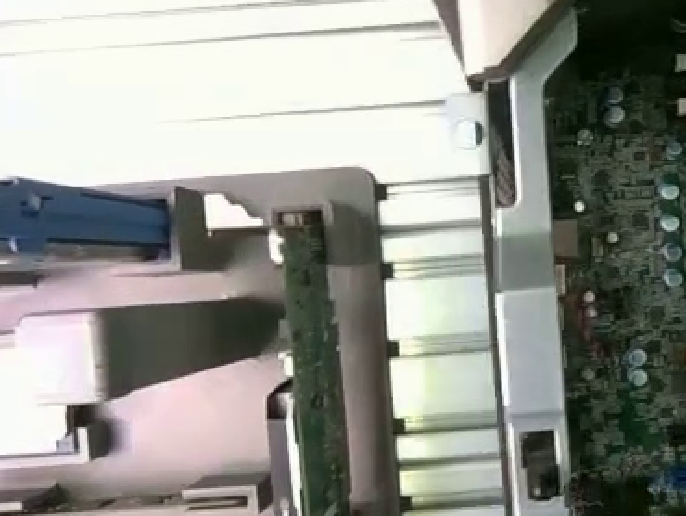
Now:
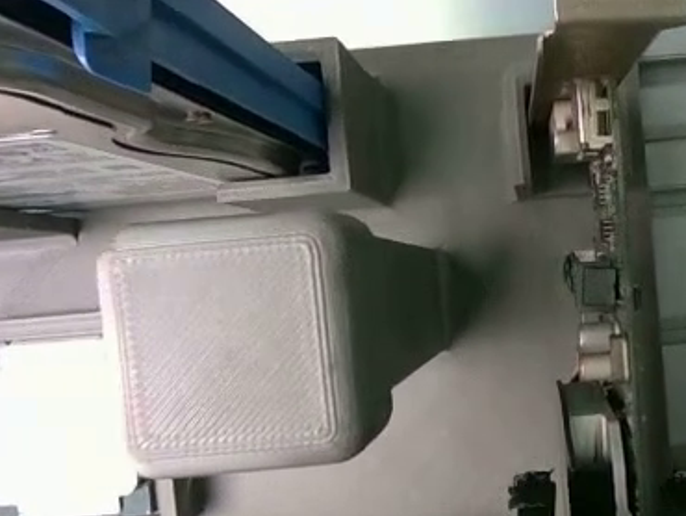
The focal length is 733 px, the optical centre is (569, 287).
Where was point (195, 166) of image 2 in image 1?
[87, 262]
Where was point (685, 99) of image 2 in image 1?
[405, 208]
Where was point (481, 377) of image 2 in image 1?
[277, 374]
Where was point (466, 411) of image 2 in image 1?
[268, 394]
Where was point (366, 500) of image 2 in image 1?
[206, 447]
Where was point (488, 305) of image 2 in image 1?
[282, 331]
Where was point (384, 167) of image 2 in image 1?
[217, 249]
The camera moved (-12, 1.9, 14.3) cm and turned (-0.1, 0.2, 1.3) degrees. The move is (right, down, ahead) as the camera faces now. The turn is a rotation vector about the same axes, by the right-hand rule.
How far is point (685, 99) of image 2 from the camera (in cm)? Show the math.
In image 1: (405, 208)
Lens distortion: small
Without the rotation = (405, 208) rotated by (0.1, -0.2, -1.3) degrees = (401, 210)
Parallax in x = 401 - 685 = -284 px
Pixels from centre = 401 - 569 = -168 px
Depth = (focal length · move right - pixels from centre · move ahead) / parallax = (733 · (-12) - (-168) · 14.3) / (-284) = (-8796 - (-2402.4)) / (-284) = -6393.6 / (-284) = 22.5 cm
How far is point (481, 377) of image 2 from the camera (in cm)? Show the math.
In image 1: (277, 374)
Lens distortion: small
Without the rotation = (277, 374) rotated by (0.1, -0.2, -1.3) degrees = (276, 379)
Parallax in x = 276 - 481 = -205 px
Pixels from centre = 276 - 569 = -293 px
Depth = (focal length · move right - pixels from centre · move ahead) / parallax = (733 · (-12) - (-293) · 14.3) / (-205) = (-8796 - (-4189.9)) / (-205) = -4606.1 / (-205) = 22.5 cm
